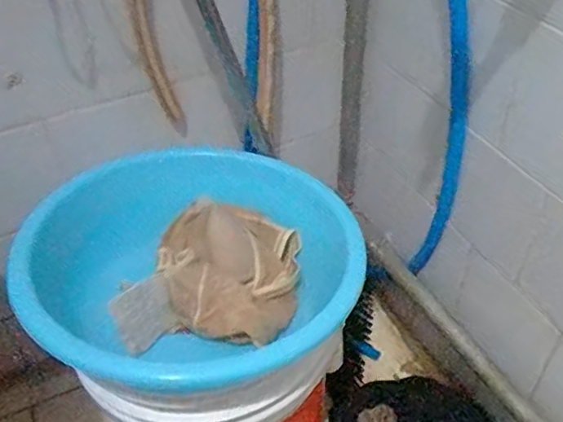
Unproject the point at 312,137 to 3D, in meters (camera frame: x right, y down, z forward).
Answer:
(0.048, -0.116, 0.920)

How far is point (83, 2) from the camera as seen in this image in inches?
25.80

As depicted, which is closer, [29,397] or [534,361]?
[534,361]

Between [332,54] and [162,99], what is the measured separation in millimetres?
254

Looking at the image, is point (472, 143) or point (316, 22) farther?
point (316, 22)

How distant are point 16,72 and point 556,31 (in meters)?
0.57

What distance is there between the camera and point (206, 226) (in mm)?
713

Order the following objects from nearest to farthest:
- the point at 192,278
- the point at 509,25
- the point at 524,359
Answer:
1. the point at 509,25
2. the point at 192,278
3. the point at 524,359

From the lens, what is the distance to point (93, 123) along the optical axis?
2.448ft

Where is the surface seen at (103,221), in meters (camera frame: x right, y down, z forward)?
(-0.201, 0.011, 0.658)

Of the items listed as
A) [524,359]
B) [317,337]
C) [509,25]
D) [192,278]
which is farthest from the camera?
[524,359]

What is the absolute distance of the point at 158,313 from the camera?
24.04 inches

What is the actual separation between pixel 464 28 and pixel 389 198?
323mm

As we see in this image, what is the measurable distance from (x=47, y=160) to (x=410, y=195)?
19.81 inches

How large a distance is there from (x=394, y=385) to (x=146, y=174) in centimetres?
49.1

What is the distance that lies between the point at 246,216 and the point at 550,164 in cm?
34.9

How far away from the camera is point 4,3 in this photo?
2.113ft

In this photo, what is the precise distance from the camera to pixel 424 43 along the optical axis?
73.2cm

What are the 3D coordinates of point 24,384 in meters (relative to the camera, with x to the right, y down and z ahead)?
(-0.387, 0.262, 0.879)

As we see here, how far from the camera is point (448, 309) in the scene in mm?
806

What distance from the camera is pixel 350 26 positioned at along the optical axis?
78.4 centimetres

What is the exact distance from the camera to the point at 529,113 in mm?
576

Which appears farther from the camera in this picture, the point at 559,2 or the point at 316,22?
the point at 316,22
